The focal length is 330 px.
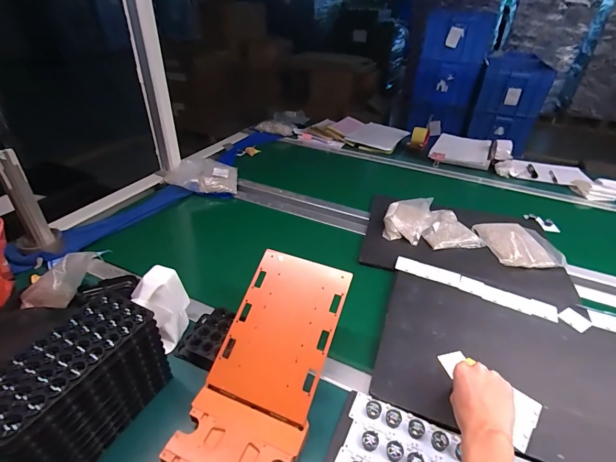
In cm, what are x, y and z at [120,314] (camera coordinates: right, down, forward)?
(-26.4, 11.7, 46.9)

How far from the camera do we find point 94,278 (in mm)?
747

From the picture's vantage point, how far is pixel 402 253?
0.826 metres

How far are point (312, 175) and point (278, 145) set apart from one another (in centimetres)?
19.9

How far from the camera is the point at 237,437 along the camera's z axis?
458 millimetres

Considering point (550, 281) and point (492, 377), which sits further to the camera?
point (550, 281)

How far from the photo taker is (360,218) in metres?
0.978

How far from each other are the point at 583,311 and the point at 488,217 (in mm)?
456

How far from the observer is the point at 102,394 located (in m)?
0.429

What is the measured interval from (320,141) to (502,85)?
139.9 cm

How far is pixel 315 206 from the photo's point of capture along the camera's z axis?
40.10 inches

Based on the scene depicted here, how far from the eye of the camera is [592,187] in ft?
3.703

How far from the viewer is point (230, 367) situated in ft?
1.674

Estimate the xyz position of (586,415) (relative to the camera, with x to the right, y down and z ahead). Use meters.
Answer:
(0.434, 0.287, 0.521)

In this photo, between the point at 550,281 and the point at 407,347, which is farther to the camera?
the point at 550,281

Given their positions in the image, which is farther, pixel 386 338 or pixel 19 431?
pixel 386 338

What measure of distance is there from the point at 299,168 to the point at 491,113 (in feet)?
5.027

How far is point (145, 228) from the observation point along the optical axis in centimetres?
92.2

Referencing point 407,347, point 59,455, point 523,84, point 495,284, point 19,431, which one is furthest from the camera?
point 523,84

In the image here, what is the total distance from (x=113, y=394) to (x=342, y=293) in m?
0.350

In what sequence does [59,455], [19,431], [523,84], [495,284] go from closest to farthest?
[19,431] < [59,455] < [495,284] < [523,84]

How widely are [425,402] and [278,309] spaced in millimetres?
271

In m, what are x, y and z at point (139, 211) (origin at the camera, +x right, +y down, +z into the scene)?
(-0.479, -0.054, 0.947)
